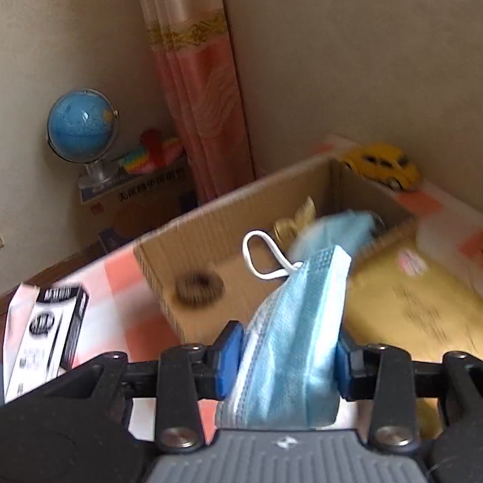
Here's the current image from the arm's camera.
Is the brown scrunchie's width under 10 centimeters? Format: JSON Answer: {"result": true}
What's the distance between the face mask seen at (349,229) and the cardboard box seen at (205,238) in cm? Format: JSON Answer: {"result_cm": 13.9}
